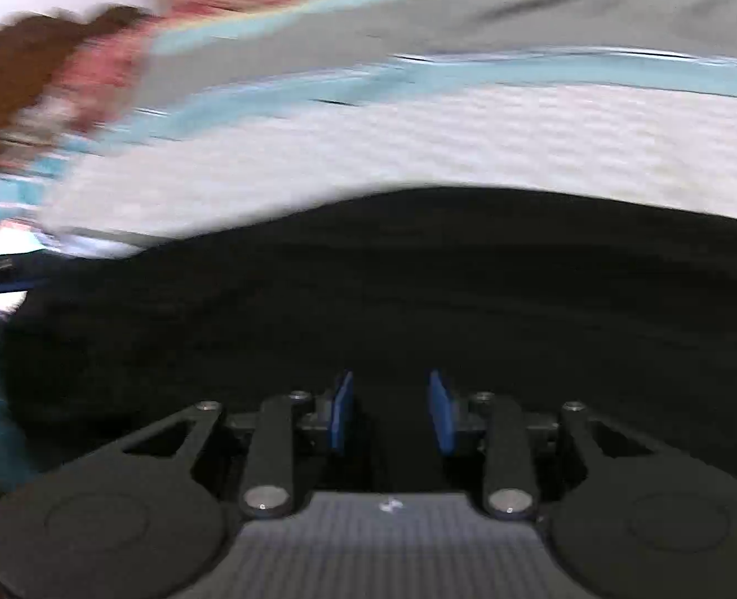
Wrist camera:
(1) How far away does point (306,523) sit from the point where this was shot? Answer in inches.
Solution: 2.1in
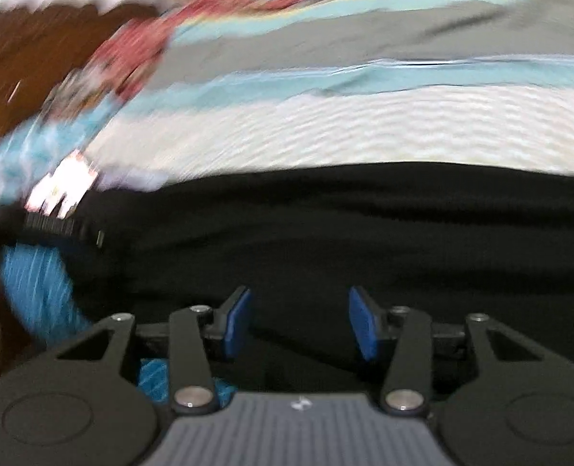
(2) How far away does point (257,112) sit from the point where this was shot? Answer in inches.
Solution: 26.8in
